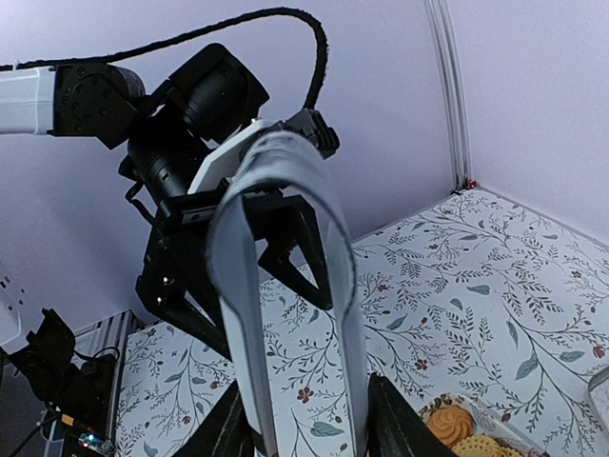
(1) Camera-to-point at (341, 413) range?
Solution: 28.1cm.
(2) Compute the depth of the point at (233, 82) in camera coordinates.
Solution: 22.6cm.
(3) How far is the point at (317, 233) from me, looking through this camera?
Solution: 24.0cm.
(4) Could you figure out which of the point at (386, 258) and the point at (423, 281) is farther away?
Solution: The point at (386, 258).
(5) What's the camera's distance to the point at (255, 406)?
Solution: 6.5cm.
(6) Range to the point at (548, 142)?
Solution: 40.7cm.
